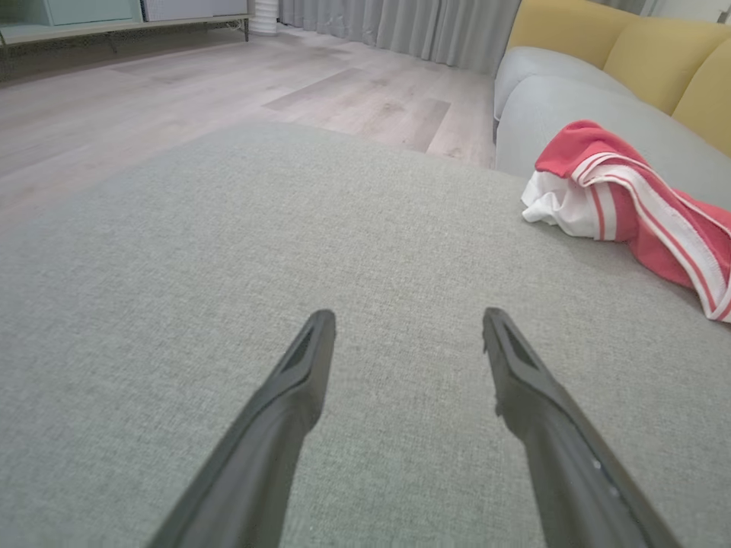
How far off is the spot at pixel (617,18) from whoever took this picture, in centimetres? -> 207.5 cm
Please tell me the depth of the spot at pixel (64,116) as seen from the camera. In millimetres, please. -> 1303 mm
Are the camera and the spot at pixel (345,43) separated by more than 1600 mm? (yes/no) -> yes
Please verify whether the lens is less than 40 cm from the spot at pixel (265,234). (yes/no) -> yes
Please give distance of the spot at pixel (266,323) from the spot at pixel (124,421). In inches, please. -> 2.9 in
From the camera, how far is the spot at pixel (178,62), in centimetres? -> 200.1 cm
